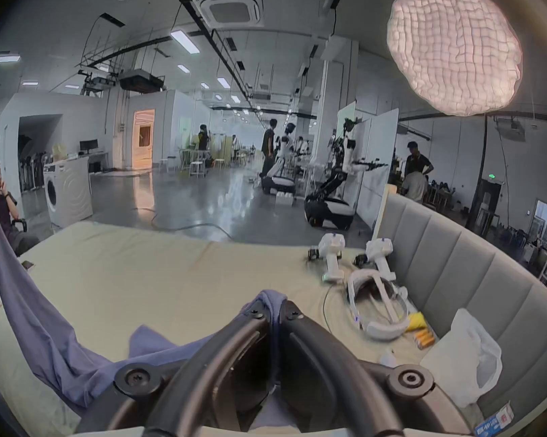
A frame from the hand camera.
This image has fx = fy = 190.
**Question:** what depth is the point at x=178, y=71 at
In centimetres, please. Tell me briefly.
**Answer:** From where the picture was taken, the point at x=178, y=71 is about 507.5 cm away.

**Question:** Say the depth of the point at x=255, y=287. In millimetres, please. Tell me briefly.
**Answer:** From the lens, the point at x=255, y=287 is about 662 mm away.

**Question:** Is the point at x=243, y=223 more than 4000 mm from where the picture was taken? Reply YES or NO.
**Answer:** NO

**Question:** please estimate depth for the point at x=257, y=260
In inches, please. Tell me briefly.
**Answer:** The z-distance from the camera to the point at x=257, y=260 is 32.9 in.

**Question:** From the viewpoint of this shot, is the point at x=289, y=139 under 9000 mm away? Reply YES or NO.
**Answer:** YES

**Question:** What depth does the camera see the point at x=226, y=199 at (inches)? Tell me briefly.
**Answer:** The point at x=226, y=199 sits 134.3 in from the camera.

